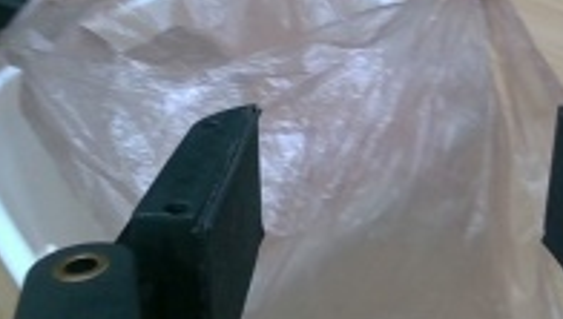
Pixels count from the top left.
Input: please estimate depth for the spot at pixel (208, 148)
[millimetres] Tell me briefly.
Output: The depth of the spot at pixel (208, 148) is 87 mm.
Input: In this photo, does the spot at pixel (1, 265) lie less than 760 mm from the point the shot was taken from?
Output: yes
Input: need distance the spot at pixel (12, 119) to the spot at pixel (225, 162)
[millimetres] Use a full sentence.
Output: The Euclidean distance from the spot at pixel (12, 119) to the spot at pixel (225, 162) measures 138 mm.
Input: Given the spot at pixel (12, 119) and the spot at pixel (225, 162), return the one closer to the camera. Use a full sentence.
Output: Depth-wise, of the spot at pixel (12, 119) and the spot at pixel (225, 162), the nearer is the spot at pixel (225, 162).
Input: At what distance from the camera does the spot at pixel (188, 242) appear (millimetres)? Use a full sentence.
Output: By my estimate, the spot at pixel (188, 242) is 70 mm from the camera.
